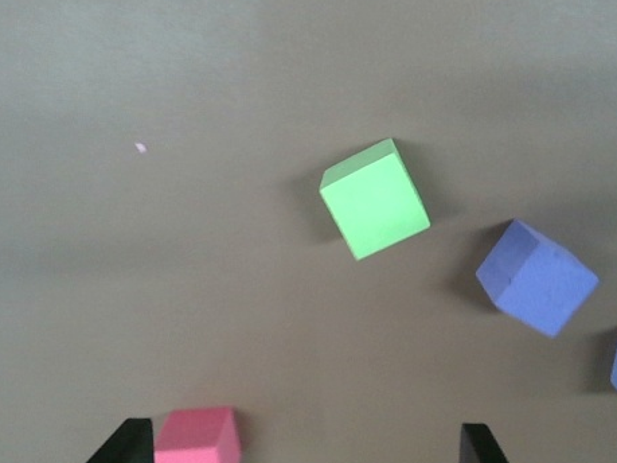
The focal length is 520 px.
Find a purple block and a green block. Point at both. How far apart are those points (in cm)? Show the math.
Purple block: at (534, 280), depth ≈ 39.3 cm
Green block: at (370, 195), depth ≈ 37.1 cm
Difference in the image plane ≈ 14.0 cm
Depth difference = 39.3 - 37.1 = 2.2 cm
Total distance = sqrt(difference in the image plane^2 + depth difference^2) = sqrt(14.0^2 + 2.2^2) = 14.2 cm
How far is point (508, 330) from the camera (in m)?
0.47
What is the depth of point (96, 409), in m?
0.51
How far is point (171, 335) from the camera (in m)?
0.48
